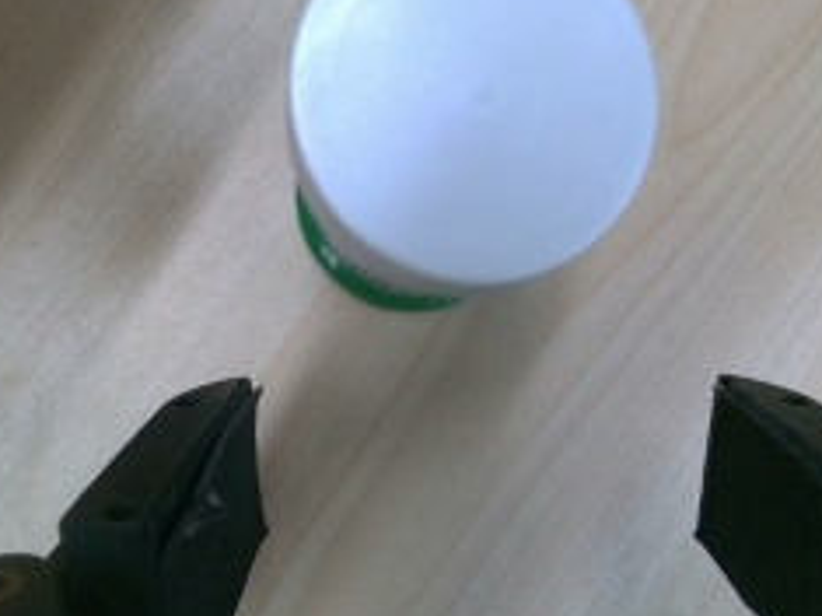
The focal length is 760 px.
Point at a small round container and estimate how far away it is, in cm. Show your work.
Pixel: (473, 64)
Opposite edges: (295, 136), (652, 136)
Span in pixels = 652 - 295 = 357 px
True span ≈ 3.7 cm
Depth = focal length * true span / span in pixels = 760 * 3.7 / 357 = 7.9 cm
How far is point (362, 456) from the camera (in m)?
0.135
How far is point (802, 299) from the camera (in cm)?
14.7
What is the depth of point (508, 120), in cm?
7.8
